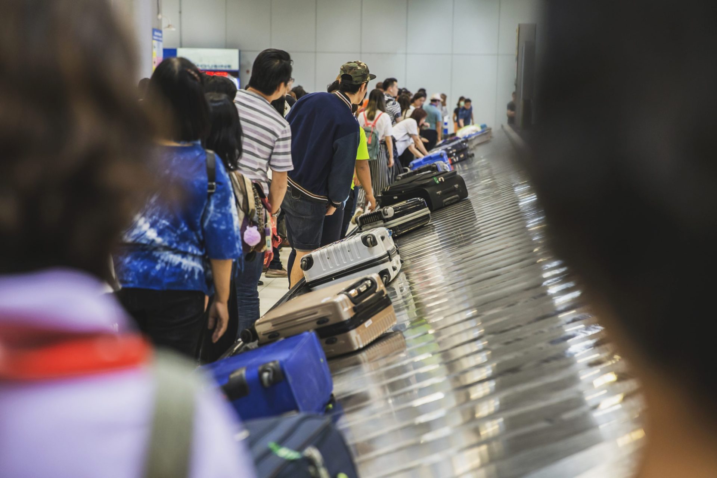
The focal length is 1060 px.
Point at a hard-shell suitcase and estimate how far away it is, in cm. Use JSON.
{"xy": [334, 315], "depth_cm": 484.1}
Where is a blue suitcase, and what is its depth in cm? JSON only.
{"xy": [277, 378], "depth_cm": 404.8}
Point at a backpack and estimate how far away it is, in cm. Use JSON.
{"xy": [251, 213], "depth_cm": 496.7}
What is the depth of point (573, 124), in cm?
289.8
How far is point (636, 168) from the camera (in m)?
2.91
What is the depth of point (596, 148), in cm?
290.3
